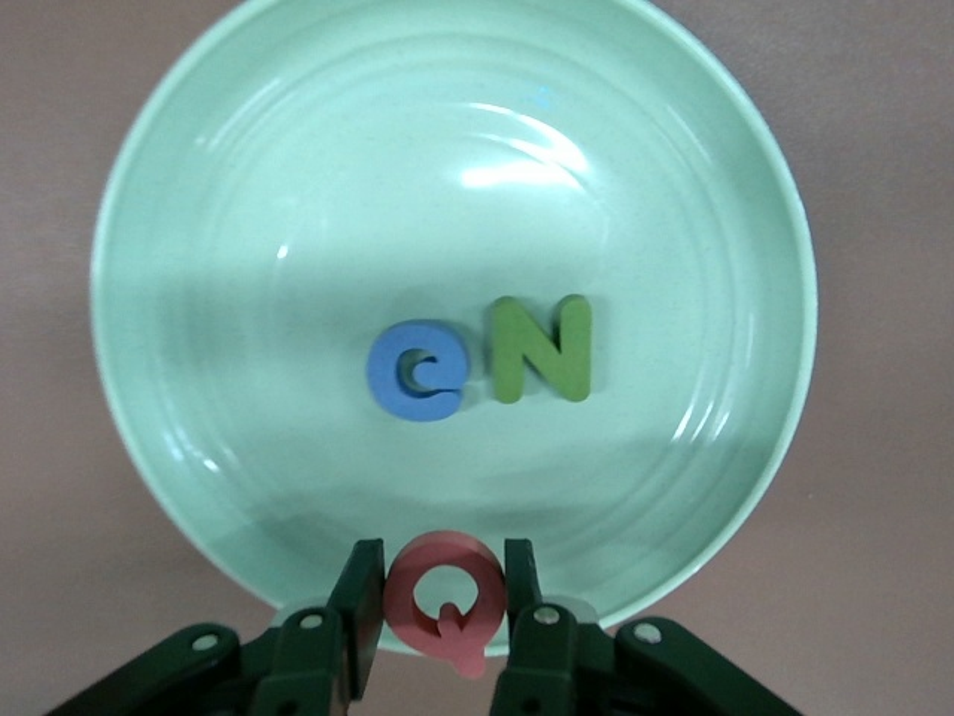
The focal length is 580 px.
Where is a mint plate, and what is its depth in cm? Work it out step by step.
Position in the image: (196, 196)
Edges: (91, 313), (816, 313)
Span in the image = 816 - 91 = 725 px
Real span ≈ 19.5 cm
Depth = focal length * real span / span in the image = 580 * 19.5 / 725 = 15.6 cm
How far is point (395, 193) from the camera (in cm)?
16.9
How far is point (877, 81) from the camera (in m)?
0.16
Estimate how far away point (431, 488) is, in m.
0.19
